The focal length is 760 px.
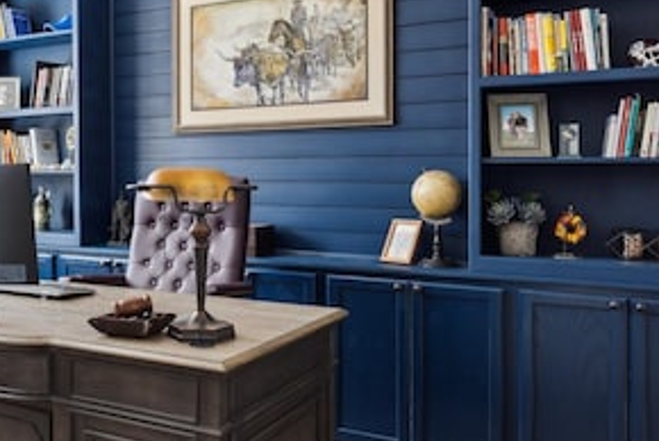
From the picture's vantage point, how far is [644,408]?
3.09 m

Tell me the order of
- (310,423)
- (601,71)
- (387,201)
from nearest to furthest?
(310,423) → (601,71) → (387,201)

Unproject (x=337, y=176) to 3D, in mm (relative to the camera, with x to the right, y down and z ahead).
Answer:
(22, -222, 3794)

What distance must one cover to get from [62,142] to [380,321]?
2198 millimetres

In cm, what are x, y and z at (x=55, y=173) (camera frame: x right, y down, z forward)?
(-163, -27, 430)

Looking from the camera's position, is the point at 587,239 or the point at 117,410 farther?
the point at 587,239

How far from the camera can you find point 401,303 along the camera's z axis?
3.32 m

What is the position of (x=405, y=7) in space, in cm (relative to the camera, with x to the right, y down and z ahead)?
(34, -99, 361)

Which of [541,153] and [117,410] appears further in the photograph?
[541,153]

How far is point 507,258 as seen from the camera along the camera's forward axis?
325cm

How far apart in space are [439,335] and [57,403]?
5.92ft

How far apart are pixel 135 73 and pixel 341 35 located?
4.11ft

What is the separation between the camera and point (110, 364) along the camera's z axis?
181 cm

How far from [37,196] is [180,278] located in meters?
1.72

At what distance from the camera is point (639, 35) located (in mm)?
3313

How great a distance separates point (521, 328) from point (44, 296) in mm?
1846

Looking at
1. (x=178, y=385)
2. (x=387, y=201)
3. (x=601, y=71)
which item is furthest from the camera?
(x=387, y=201)

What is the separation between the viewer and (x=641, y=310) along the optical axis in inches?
120

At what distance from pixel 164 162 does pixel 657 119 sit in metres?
2.34

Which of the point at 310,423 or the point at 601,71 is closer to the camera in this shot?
the point at 310,423

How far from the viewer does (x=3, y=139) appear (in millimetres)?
4298

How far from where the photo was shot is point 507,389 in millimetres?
3257

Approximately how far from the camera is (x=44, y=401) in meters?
1.89
